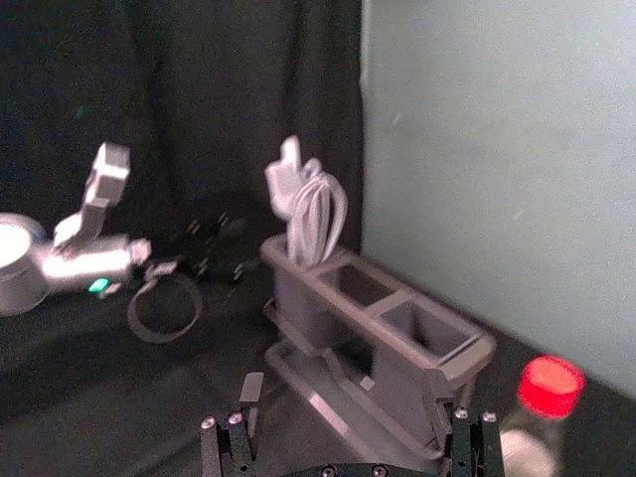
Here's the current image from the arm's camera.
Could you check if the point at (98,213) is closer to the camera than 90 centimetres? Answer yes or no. yes
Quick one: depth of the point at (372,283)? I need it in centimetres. roughly 35.6 centimetres
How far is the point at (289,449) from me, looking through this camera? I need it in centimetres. roughly 37.8 centimetres
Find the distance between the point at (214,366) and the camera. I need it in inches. roughly 18.7 inches
